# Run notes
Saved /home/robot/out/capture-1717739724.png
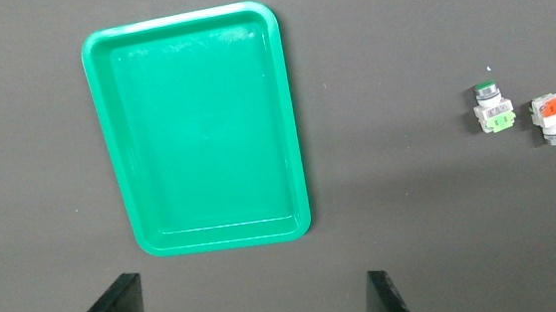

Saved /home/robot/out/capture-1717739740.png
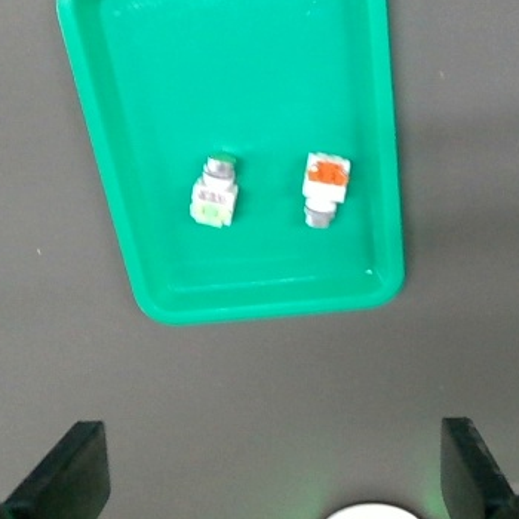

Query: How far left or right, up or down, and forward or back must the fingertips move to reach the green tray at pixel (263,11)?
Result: left: 3 cm, then up: 23 cm, then forward: 34 cm
